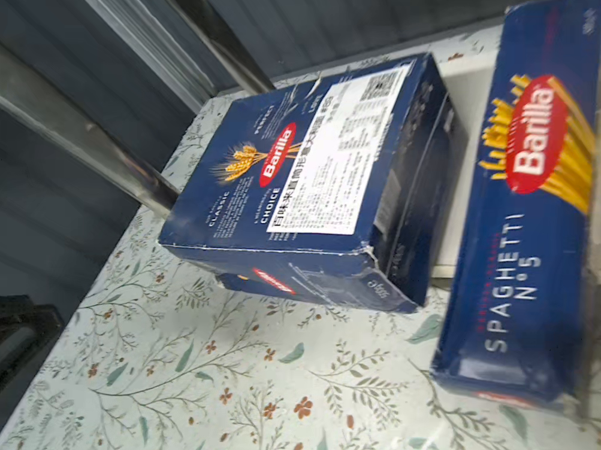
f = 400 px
Input: From where this photo was taken, how far away is the spot at pixel (405, 96)? [centimeters] Round it.
Output: Close to 24 cm.
Input: Going by depth from the camera, is the spot at pixel (526, 241) the nearer one relative to the spot at pixel (250, 347)?
Output: yes
Input: how far is the spot at pixel (319, 152) from the spot at pixel (155, 302) in real life
[centimeters] Round it.
Output: It comes to 37 cm.
Input: Looking at this photo, what's the depth of the spot at pixel (319, 152)? [centimeters] Round it.
Output: The depth is 26 cm.
